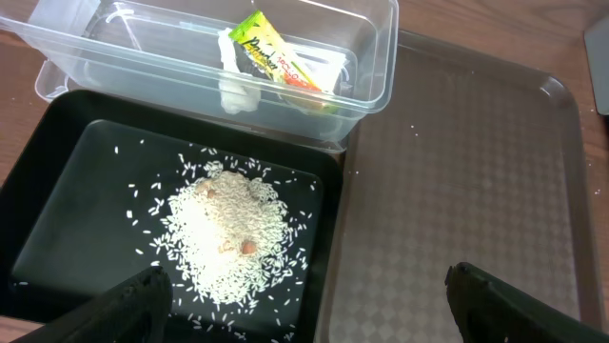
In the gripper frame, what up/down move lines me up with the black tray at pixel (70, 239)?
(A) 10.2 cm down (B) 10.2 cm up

(A) 10.2 cm down

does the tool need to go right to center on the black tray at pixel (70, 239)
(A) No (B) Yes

(A) No

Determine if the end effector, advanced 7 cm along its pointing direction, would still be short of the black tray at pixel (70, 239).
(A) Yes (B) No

(A) Yes

